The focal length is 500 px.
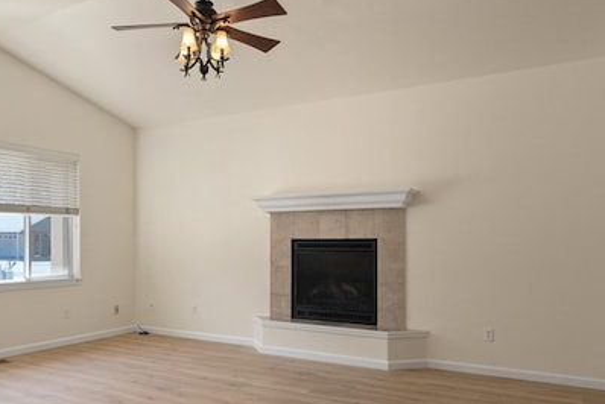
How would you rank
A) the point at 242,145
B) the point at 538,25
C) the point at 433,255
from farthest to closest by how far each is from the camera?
the point at 242,145
the point at 433,255
the point at 538,25

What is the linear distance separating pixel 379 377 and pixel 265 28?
329 cm

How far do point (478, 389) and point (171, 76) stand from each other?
4280 mm

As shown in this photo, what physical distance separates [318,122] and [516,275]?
8.35 feet

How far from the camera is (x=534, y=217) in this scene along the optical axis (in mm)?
4723

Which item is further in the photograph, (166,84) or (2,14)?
(166,84)

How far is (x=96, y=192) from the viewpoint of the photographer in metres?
6.25

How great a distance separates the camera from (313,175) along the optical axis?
18.7ft

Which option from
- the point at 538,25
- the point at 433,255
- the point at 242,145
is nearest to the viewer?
the point at 538,25

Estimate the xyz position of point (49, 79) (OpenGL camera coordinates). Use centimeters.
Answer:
(-296, 143, -572)

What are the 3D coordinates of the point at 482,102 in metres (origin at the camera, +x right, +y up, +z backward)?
(1.66, 0.92, -4.99)

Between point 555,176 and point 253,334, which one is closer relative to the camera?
point 555,176

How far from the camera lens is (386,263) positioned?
5247mm

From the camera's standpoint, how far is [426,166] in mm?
5183

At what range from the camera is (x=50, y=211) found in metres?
5.67

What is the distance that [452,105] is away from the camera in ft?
16.8

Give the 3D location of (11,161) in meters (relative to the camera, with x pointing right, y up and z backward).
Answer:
(-3.22, 0.45, -5.32)

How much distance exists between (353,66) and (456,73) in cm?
96

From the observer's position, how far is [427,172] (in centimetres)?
517

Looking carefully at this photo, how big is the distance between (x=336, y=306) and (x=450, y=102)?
237 cm

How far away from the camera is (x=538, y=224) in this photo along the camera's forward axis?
15.4ft

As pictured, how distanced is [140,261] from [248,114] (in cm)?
252

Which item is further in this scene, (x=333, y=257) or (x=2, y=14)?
(x=333, y=257)
